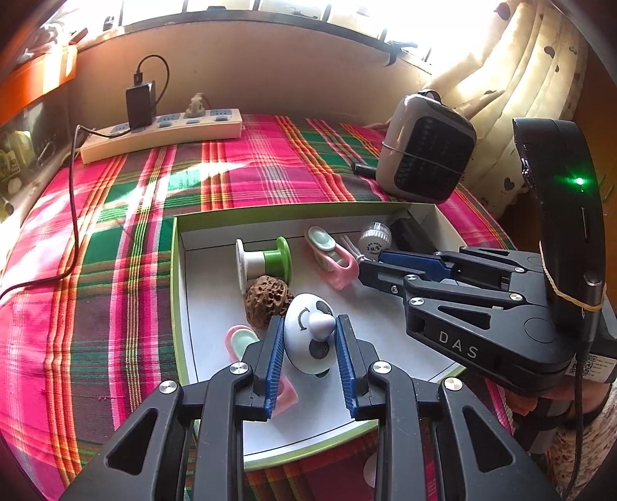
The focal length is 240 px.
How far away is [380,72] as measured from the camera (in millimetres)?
384

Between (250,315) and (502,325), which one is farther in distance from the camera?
(250,315)

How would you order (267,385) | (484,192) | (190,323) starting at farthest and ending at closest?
(484,192) → (190,323) → (267,385)

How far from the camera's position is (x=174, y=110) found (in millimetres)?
342

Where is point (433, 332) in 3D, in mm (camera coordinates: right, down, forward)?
(57, 32, 94)

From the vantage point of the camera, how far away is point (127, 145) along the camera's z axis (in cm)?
22.5

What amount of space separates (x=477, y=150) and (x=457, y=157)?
518 mm

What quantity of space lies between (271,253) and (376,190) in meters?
0.19

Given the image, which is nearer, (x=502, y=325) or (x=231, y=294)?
(x=502, y=325)

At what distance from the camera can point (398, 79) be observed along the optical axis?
0.40m

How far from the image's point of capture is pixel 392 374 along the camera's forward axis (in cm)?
7.3

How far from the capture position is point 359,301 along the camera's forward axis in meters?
0.17

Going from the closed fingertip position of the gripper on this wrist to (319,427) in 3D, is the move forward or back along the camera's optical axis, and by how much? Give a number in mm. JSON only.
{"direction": "back", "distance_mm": 22}

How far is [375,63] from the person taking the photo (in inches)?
14.42

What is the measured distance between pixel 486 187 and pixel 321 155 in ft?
2.38

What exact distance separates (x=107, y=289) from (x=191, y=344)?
0.270ft

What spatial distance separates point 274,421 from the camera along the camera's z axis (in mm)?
106

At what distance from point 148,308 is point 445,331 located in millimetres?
170

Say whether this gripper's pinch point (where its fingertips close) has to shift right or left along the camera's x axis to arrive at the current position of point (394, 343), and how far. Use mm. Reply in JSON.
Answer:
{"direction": "right", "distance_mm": 61}

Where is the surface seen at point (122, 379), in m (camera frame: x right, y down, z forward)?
(-0.110, 0.070, 0.096)

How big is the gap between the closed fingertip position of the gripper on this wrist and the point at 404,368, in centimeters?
7.7

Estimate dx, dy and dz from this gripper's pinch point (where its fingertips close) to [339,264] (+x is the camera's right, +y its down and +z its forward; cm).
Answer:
(2.1, -3.3, 3.1)

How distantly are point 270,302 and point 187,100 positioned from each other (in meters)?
0.45

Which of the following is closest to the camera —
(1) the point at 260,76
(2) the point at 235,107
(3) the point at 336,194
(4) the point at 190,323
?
(4) the point at 190,323

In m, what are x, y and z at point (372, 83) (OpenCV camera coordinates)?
(0.142, -0.398, 0.404)

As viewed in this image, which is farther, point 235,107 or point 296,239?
point 235,107

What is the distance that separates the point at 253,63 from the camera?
12.83 inches
